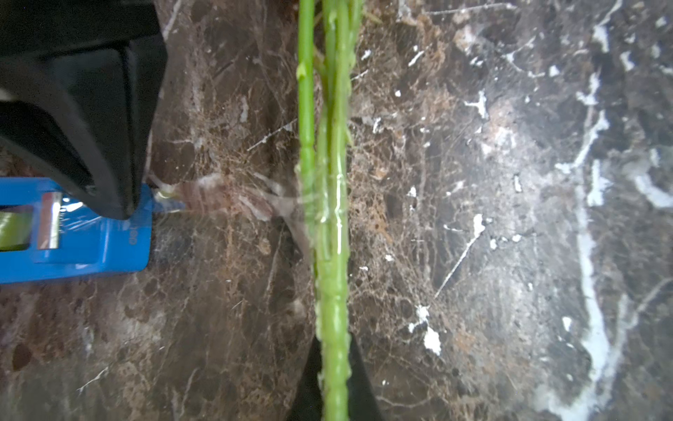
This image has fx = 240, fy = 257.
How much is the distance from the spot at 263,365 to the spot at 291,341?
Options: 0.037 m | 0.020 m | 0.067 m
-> 0.020 m
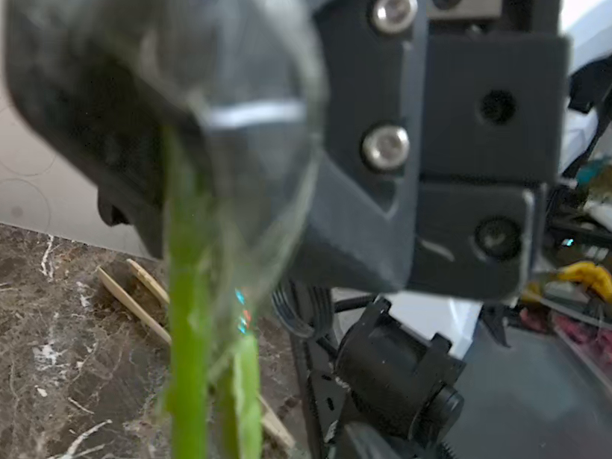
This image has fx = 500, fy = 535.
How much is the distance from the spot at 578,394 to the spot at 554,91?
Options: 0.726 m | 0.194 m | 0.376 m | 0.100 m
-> 0.726 m
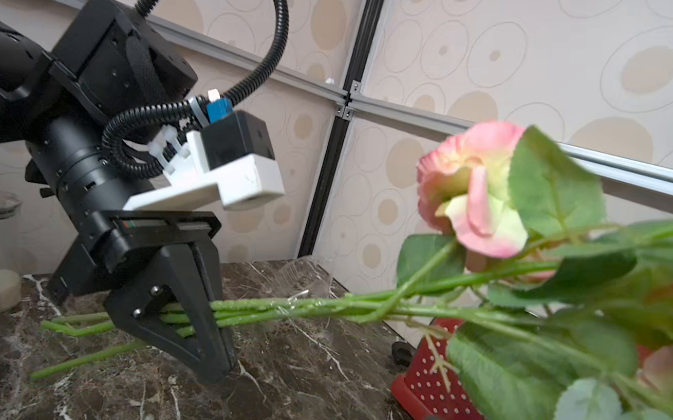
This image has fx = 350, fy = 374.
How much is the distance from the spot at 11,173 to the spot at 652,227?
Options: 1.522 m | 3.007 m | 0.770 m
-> 0.770 m
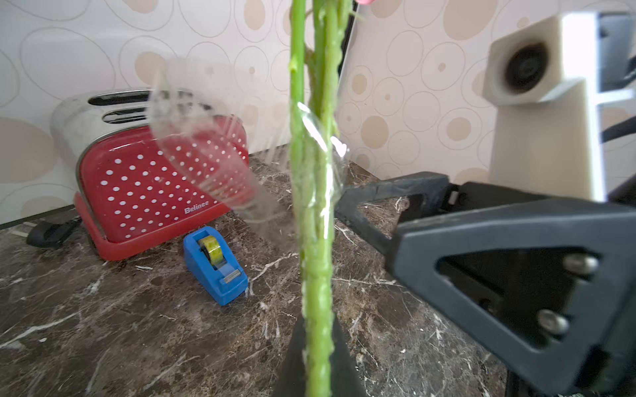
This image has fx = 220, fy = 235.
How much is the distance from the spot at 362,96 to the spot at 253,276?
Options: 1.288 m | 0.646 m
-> 0.646 m
